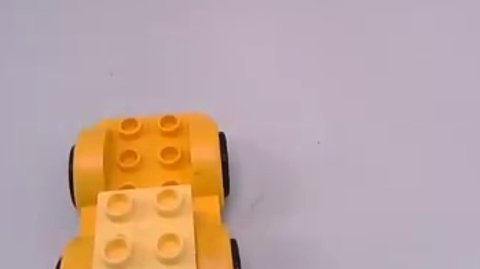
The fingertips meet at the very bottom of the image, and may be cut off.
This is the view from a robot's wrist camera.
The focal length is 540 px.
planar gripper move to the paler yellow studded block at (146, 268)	Left by 1.1 inches / down by 2.2 inches.
